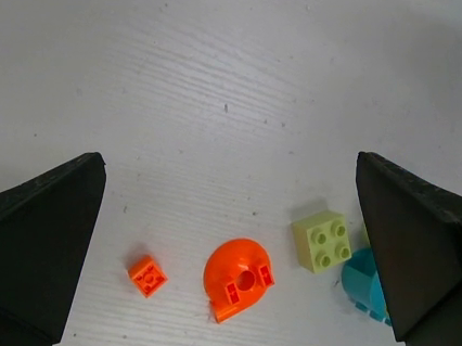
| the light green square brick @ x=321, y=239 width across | 3.6 cm. |
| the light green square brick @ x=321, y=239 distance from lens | 28.4 cm. |
